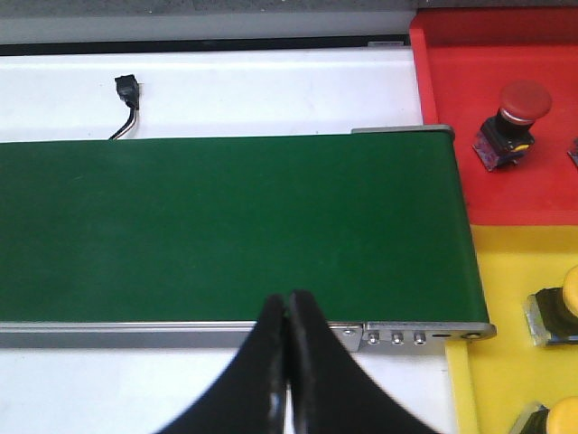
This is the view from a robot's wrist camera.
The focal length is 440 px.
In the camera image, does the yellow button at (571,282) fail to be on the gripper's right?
no
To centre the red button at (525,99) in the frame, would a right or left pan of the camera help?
right
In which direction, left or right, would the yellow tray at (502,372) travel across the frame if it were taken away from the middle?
right
